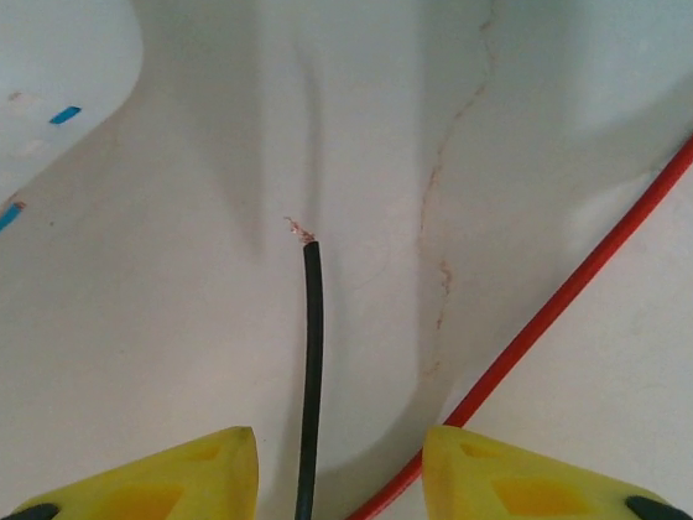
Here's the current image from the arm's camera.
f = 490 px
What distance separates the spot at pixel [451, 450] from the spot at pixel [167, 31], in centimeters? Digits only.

10.8

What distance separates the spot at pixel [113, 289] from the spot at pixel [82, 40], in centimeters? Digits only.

5.8

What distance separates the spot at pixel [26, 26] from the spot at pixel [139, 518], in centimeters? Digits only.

11.4

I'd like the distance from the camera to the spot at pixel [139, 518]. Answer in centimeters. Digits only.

7.1

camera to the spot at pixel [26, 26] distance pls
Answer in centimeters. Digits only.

11.4

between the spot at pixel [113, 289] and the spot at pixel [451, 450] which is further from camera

spot at pixel [113, 289]

